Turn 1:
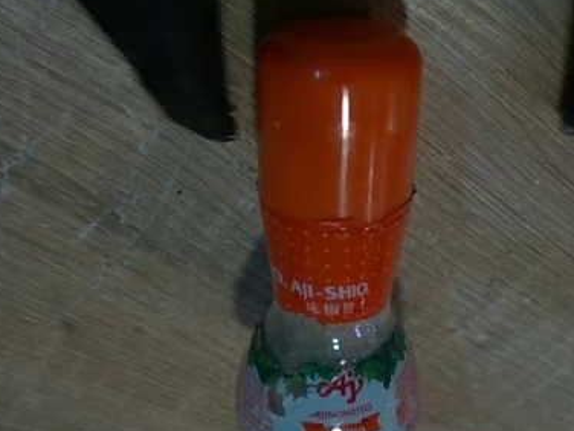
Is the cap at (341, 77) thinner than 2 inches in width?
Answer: Yes
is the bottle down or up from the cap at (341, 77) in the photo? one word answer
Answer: Down
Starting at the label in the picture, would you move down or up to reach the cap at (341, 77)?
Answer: Up
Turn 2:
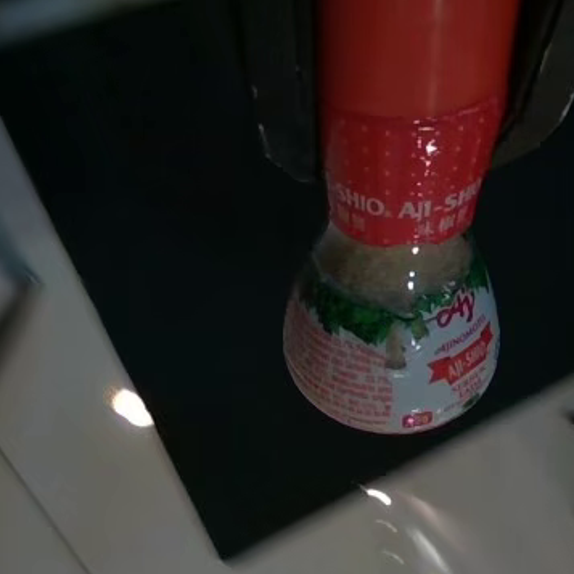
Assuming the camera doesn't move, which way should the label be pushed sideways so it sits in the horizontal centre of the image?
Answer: Left
